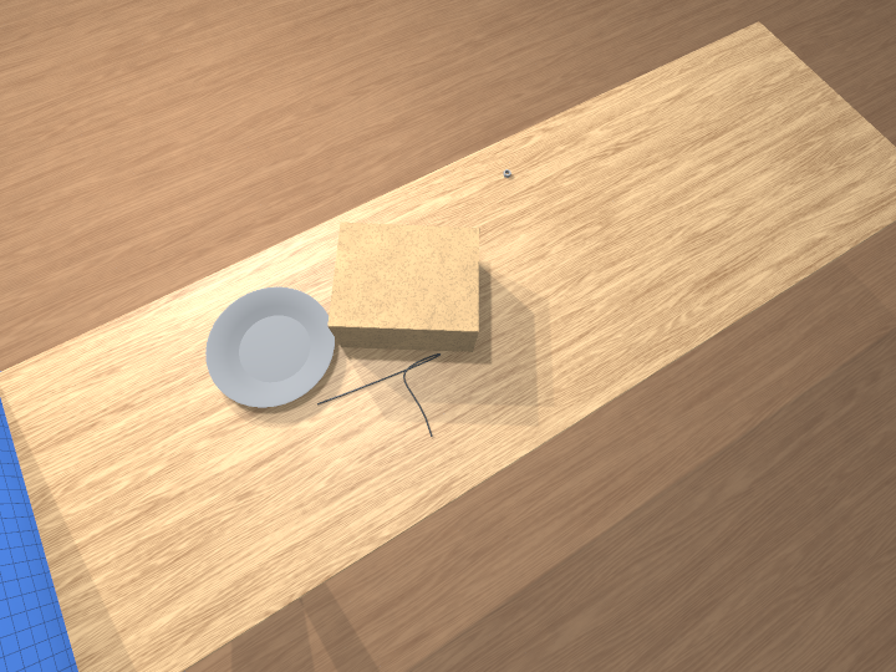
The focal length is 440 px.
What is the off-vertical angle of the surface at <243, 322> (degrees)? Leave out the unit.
67

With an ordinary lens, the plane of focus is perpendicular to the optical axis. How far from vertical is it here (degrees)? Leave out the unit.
71

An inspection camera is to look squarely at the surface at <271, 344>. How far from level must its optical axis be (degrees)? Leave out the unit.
90

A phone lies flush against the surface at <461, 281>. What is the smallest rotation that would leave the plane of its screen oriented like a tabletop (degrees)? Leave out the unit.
0

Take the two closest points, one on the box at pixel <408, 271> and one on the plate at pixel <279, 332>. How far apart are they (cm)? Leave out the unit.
0.6

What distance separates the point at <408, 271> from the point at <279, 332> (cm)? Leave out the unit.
23.8

